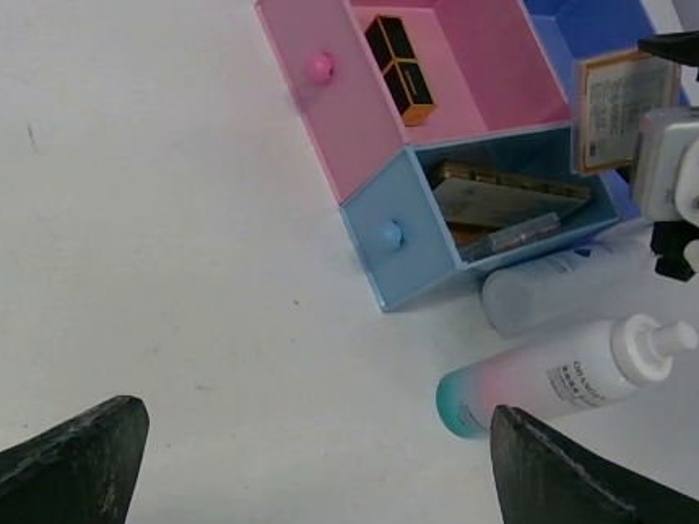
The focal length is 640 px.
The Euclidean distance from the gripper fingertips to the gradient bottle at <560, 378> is 0.207 meters.
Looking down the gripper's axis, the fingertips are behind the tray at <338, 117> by 0.268 meters.
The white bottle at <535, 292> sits 0.301 meters from the gripper's fingertips.
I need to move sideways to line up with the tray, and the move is 0.003 meters to the right.
